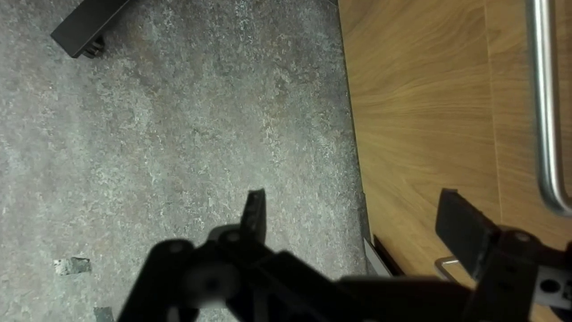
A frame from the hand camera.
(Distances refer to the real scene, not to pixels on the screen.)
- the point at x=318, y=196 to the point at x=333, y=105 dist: 24.9 centimetres
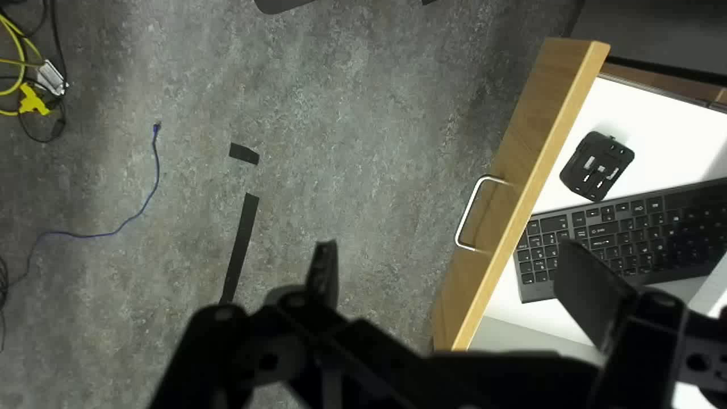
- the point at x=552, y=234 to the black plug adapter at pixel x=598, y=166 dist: 11.2 centimetres
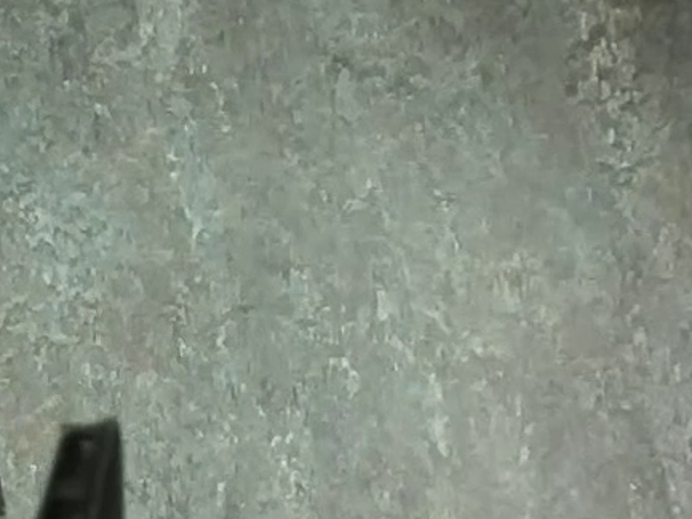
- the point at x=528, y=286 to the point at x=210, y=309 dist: 25.9 centimetres
